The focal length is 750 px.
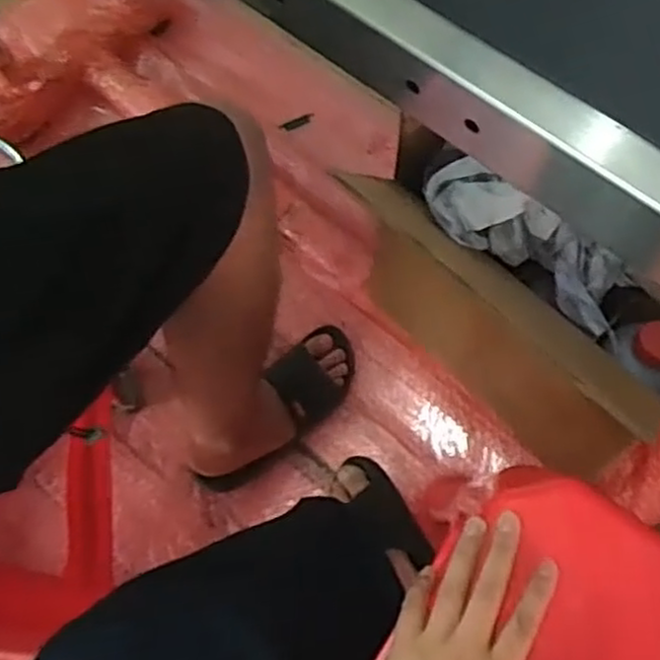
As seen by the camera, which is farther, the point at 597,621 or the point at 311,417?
the point at 311,417

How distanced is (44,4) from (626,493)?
55.85 inches

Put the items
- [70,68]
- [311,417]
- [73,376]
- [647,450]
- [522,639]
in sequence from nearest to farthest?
1. [522,639]
2. [73,376]
3. [647,450]
4. [311,417]
5. [70,68]

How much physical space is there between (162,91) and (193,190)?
0.724 m

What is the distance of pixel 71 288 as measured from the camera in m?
0.594

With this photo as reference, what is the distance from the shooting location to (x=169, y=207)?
0.661 metres

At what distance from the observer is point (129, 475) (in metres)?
1.066

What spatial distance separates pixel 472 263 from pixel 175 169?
0.283 meters

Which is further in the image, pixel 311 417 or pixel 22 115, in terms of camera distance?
pixel 22 115

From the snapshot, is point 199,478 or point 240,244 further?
point 199,478

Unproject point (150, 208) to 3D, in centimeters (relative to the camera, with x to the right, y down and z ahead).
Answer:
(-15.1, -10.6, 64.1)

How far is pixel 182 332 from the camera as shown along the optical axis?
0.709 metres

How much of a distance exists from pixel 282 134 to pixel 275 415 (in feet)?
1.680

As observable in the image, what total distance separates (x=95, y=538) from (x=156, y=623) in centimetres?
44.1

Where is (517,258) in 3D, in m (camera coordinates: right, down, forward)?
(0.192, -0.075, 0.750)

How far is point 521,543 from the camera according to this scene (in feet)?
1.657

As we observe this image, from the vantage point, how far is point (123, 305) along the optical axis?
0.618 m

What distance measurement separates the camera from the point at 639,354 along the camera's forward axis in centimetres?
76.5

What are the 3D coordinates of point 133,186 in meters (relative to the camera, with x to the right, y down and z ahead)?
(-0.164, -0.124, 0.635)

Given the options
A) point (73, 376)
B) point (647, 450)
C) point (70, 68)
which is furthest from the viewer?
point (70, 68)

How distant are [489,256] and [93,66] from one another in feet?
2.845

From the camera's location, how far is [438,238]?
2.286 feet

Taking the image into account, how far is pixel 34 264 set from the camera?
58.1 centimetres
